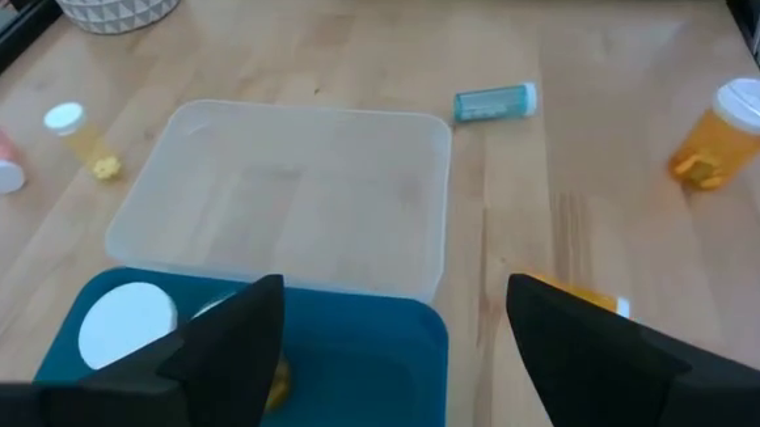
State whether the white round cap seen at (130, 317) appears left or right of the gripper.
Left
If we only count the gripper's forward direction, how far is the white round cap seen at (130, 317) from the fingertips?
77 millimeters
